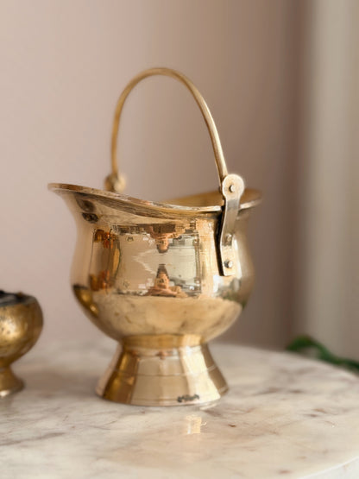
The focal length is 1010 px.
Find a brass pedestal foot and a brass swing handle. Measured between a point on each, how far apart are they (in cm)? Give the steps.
Brass pedestal foot: pixel (161, 373), depth: about 57.1 cm
Brass swing handle: pixel (224, 179), depth: about 55.0 cm
Gap in the image plane: about 11.4 cm
Depth gap = 57.1 - 55.0 = 2.1 cm
Total distance = sqrt(gap in the image plane^2 + depth gap^2) = sqrt(11.4^2 + 2.1^2) = 11.6 cm
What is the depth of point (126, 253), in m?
0.554
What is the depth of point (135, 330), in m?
0.565
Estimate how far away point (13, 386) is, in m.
0.593
